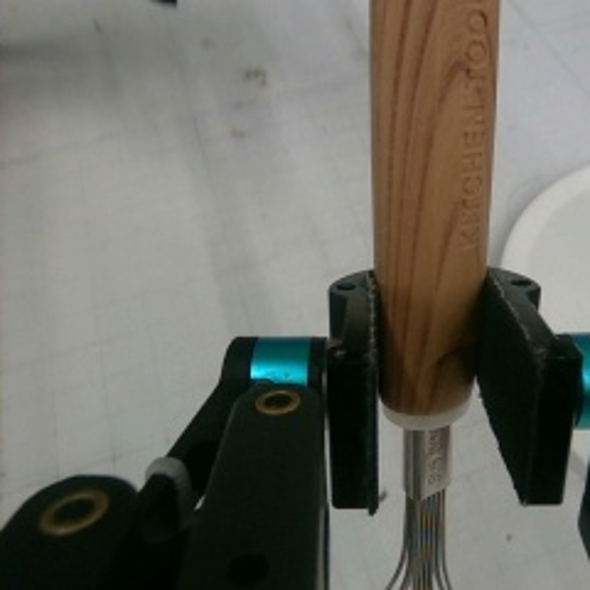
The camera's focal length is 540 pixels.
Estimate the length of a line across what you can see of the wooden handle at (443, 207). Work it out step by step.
Real size ≈ 1.9 cm
Endpoints: (374, 207), (487, 207)
Apparent size = 487 - 374 = 113 px
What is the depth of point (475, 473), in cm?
23.0
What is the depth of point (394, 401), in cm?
10.4
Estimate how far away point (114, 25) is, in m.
0.388
